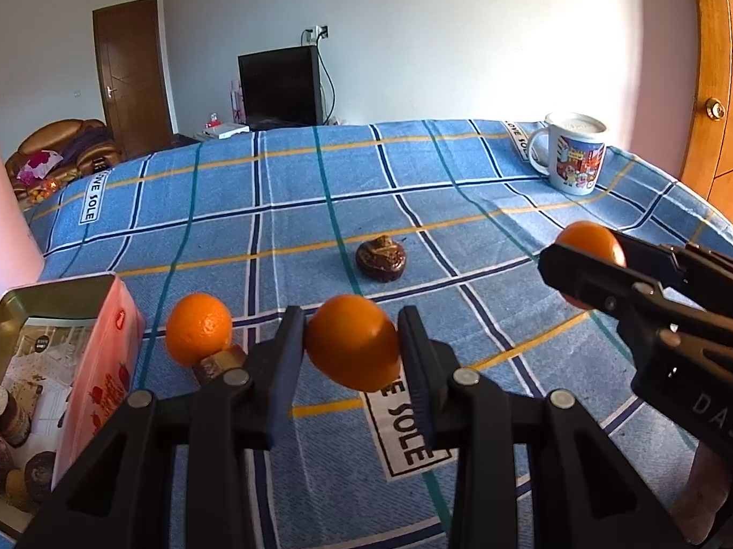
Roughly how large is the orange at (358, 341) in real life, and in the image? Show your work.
True span ≈ 3.2 cm
Edge pixels: (325, 375), (386, 314)
Apparent span = √((386 − 325)² + (375 − 314)²) = 86 px
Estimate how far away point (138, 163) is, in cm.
36.6
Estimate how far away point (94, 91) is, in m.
2.750
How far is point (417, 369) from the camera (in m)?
0.085
